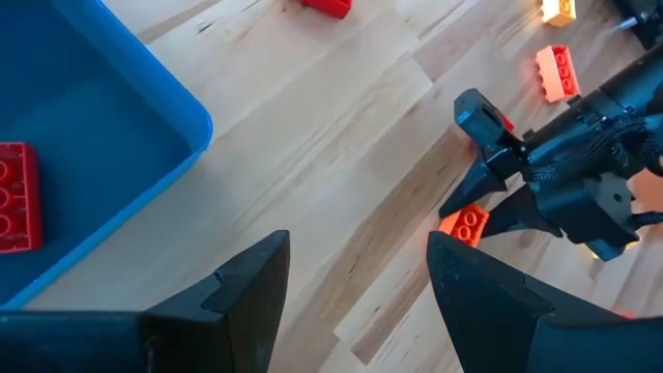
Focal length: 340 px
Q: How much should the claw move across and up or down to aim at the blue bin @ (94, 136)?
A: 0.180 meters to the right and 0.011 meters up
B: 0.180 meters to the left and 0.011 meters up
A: B
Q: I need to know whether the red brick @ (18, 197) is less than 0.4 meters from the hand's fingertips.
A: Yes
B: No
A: A
